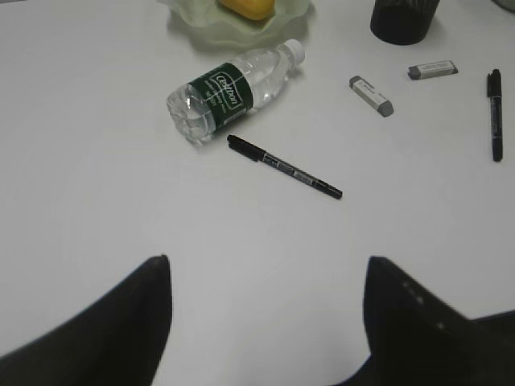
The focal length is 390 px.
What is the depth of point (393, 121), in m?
0.459
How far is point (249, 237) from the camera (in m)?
0.380
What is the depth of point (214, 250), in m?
0.374
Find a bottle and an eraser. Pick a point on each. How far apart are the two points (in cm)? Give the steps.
Bottle: at (251, 80), depth ~ 43.6 cm
Eraser: at (364, 88), depth ~ 47.5 cm
Gap in the image plane ~ 13.4 cm
Depth gap = 47.5 - 43.6 = 3.9 cm
Straight-line distance = sqrt(gap in the image plane**2 + depth gap**2) = sqrt(13.4**2 + 3.9**2) = 14.0 cm
